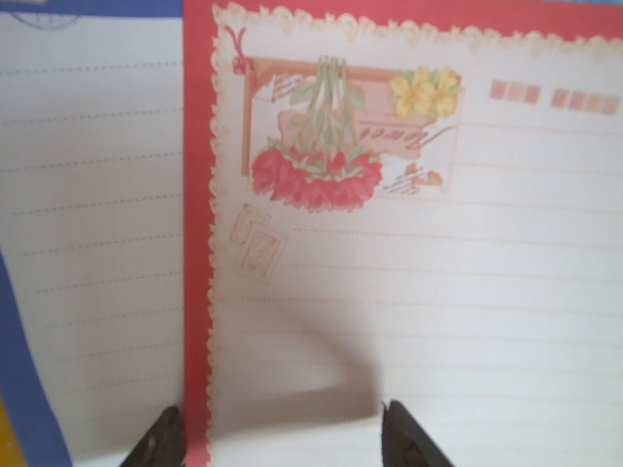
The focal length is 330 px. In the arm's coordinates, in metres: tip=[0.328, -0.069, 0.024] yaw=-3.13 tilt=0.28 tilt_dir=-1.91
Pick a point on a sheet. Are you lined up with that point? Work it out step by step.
Sheet: at (479, 194)
Where the gripper would land: (282, 409)
Error right in the image: about 0.050 m
Error up in the image: about 0.059 m
Image right, in the arm's axes = (cos(yaw), sin(yaw)) = (cos(-3.13), sin(-3.13)) = (-1.000, -0.012)
Image up, in the arm's axes = (-sin(yaw), cos(yaw)) = (0.012, -1.000)
Move = error right * image right + error up * image up = 0.050 * (-1.000, -0.012) + 0.059 * (0.012, -1.000) = (-0.049, -0.060) m
Target = tip + move = (0.328, -0.069) + (-0.049, -0.060) = (0.279, -0.129) m
Distance to move = sqrt((-0.049)^2 + (-0.060)^2) = 0.077 m
Lined up (within 0.02 m)? 0.077 >= 0.02, so no
